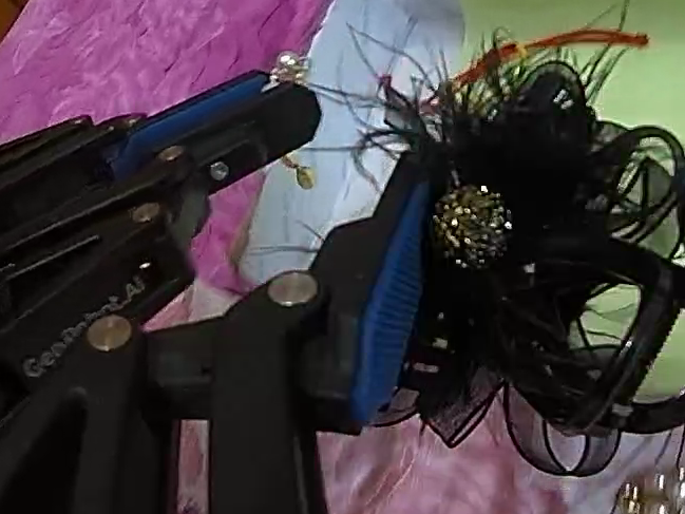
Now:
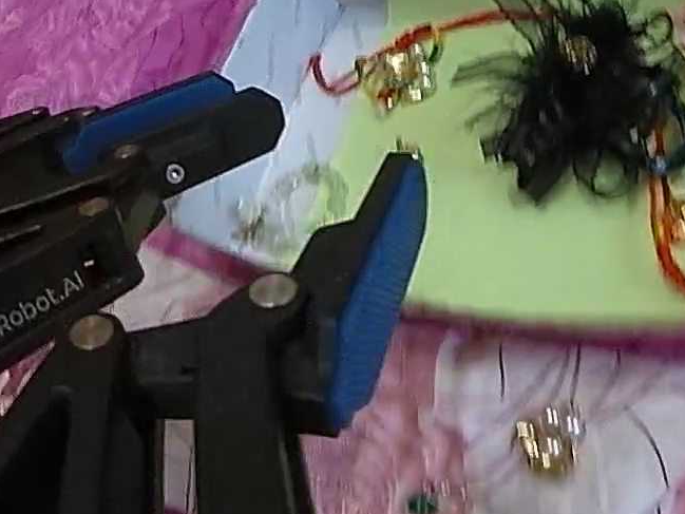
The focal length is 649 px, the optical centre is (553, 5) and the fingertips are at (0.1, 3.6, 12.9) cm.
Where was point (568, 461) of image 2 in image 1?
out of view
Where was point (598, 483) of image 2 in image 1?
out of view
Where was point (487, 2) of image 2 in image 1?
[578, 23]
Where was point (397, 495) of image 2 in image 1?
out of view
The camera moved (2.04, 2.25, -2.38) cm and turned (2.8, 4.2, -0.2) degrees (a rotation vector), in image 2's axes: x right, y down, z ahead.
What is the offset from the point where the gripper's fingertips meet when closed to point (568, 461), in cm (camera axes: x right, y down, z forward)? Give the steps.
In image 1: out of view, so can't triangulate
Depth ≈ 16.8 cm
Right of the camera ≈ 0.5 cm
Down from the camera ≈ 14.4 cm
From the fingertips = (right, down, depth) - fingertips = (0.5, 14.4, 16.8) - (0.1, 3.6, 12.9) = (0.4, 10.8, 3.9) cm
Would the fingertips close on that exact spot? no
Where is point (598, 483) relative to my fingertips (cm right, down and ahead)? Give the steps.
In image 1: out of view, so can't triangulate
Depth ≈ 16.1 cm
Right of the camera ≈ 1.4 cm
Down from the camera ≈ 14.9 cm
From the fingertips = (right, down, depth) - fingertips = (1.4, 14.9, 16.1) - (0.1, 3.6, 12.9) = (1.3, 11.3, 3.2) cm
Would the fingertips close on that exact spot? no
